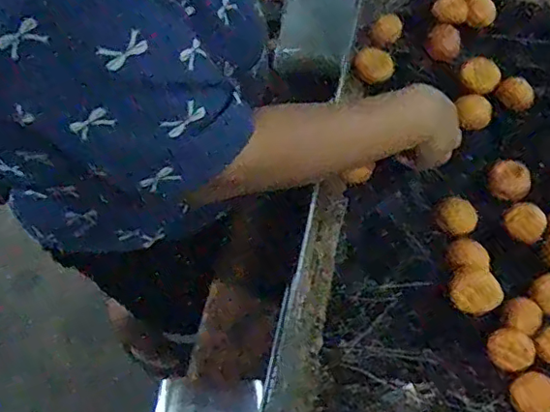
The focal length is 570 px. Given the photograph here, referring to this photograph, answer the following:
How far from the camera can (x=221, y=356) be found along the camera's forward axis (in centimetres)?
71.8

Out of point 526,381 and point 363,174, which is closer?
point 526,381

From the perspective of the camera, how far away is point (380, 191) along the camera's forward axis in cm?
72.2

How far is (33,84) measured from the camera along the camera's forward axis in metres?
0.489

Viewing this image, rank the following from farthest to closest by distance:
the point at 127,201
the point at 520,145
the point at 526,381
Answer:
the point at 520,145, the point at 127,201, the point at 526,381

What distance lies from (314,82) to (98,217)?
0.384 meters

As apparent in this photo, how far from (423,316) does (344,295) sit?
0.092 m

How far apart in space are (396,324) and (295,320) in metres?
0.116

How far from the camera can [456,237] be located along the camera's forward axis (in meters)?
0.693

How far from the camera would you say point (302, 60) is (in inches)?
33.64

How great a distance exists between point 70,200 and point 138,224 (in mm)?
98

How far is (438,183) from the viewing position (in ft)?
2.455

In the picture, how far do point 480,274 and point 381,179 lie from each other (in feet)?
0.549

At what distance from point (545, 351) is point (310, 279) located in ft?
0.859

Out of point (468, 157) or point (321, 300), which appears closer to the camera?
point (321, 300)

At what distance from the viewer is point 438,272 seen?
672 mm

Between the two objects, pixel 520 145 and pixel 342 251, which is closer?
pixel 342 251

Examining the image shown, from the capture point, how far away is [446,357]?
2.083 ft

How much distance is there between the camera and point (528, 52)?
0.834 metres

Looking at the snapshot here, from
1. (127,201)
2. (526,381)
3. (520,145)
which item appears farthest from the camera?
(520,145)

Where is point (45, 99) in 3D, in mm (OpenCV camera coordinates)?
(-211, -98, 513)

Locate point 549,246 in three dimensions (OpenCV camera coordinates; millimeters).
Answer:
(316, 46, 671)

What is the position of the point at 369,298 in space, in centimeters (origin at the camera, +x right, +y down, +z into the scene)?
(10.9, 10.7, 66.4)
